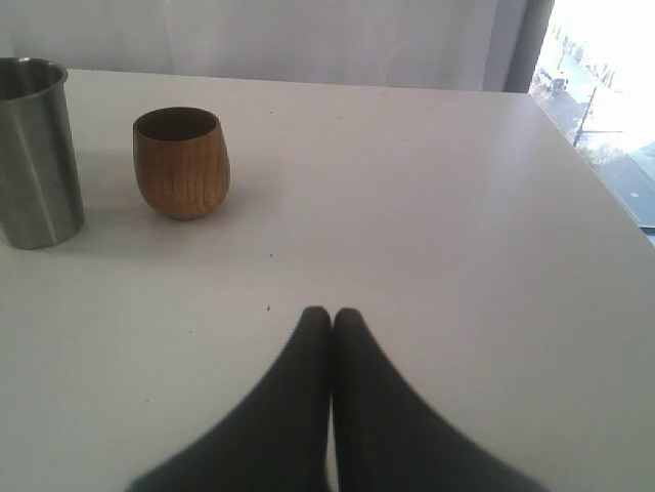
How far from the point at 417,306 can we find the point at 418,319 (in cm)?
1.2

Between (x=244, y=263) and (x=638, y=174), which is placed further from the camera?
(x=638, y=174)

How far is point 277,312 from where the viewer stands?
1.208 feet

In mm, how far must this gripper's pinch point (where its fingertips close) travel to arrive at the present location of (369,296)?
269

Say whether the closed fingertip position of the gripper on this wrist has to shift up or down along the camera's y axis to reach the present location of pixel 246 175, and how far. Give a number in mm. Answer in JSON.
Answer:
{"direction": "up", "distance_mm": 84}

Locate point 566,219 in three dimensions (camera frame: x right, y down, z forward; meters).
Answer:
(0.231, -0.004, 0.488)

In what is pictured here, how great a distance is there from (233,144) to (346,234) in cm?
20.7

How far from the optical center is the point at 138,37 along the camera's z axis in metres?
0.737

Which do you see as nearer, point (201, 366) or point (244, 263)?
point (201, 366)

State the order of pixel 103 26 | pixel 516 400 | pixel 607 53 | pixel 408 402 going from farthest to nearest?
pixel 607 53 > pixel 103 26 > pixel 516 400 > pixel 408 402

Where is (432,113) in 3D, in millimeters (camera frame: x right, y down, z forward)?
(144, -150, 686)

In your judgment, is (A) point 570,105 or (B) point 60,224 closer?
(B) point 60,224

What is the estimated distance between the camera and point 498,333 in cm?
36.3

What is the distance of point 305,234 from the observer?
1.469 ft

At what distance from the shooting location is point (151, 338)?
34.2 cm

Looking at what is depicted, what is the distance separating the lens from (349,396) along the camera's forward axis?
8.1 centimetres

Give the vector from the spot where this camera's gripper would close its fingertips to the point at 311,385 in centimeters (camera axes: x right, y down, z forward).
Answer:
(-0.4, -0.7, -3.7)

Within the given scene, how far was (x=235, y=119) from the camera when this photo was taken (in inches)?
25.07

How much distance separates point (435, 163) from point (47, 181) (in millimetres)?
382

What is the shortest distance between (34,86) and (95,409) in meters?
0.250

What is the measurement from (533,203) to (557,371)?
216mm

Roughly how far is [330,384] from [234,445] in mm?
35

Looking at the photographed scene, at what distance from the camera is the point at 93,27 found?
0.726 metres

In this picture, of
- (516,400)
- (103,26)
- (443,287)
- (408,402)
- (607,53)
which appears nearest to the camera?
(408,402)

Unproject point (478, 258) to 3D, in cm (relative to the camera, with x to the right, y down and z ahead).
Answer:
(13.0, 3.0, 43.2)

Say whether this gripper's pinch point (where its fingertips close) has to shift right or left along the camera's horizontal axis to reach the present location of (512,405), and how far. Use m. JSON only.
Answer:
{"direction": "right", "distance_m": 0.113}

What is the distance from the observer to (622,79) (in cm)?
189.7
